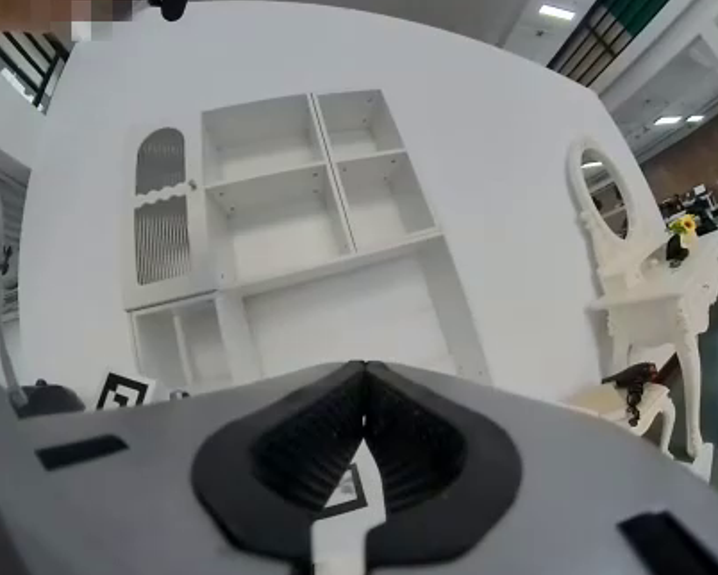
1. Does the surface at (431, 322) fall at a range of less than 700 millimeters from the camera?
No.
2. How far from the camera would you say the surface at (140, 222) is? I need it in mm. Use a full sentence.
The range from the camera to the surface at (140, 222) is 678 millimeters.
3. From the camera, how far is the surface at (613, 288)? I need it in mm. Use a full sentence.
The picture puts the surface at (613, 288) at a depth of 1008 millimeters.
4. From the camera's point of view, how much farther is the surface at (520, 58) than the surface at (374, 302)? I need it in mm. Use a full sentence.
The camera's distance to the surface at (520, 58) is greater than its distance to the surface at (374, 302) by 238 millimeters.
5. What's the camera's distance to the surface at (383, 211)? I need it in mm. Use a full sentence.
Seen from the camera, the surface at (383, 211) lies at a depth of 1056 millimeters.
6. The surface at (279, 59) to the surface at (374, 302), how far? I need it in mm. Use a full sentence.
The Euclidean distance from the surface at (279, 59) to the surface at (374, 302) measures 1324 millimeters.
7. How far away does the surface at (279, 59) sit from the point where this was shot? I need it in mm. Use a full sentence.
From the viewpoint of this photo, the surface at (279, 59) is 1070 millimeters away.
